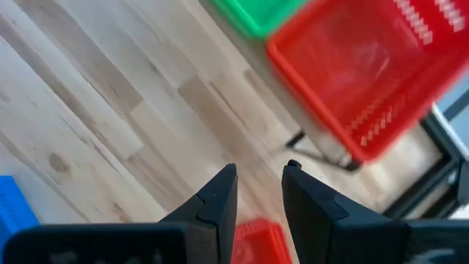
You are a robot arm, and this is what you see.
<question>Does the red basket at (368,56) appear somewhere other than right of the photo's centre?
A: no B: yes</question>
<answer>A</answer>
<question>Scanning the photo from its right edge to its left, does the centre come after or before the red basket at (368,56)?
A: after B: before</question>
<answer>A</answer>
